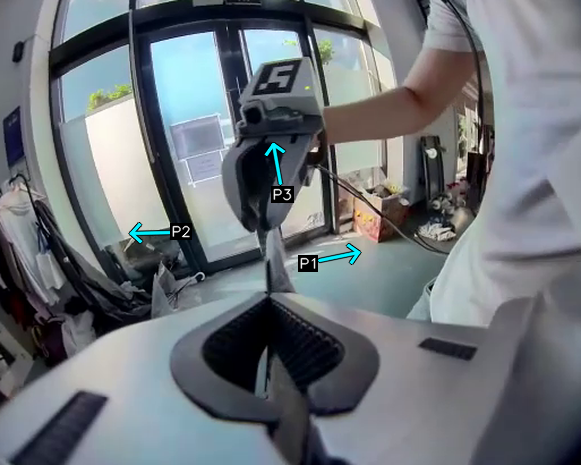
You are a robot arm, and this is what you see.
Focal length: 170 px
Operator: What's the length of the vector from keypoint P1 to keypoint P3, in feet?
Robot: Roughly 6.2 ft.
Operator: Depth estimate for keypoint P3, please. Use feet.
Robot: Roughly 0.5 ft.
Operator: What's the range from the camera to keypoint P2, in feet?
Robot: Roughly 4.1 ft.
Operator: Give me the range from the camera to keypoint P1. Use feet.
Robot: Roughly 6.1 ft.
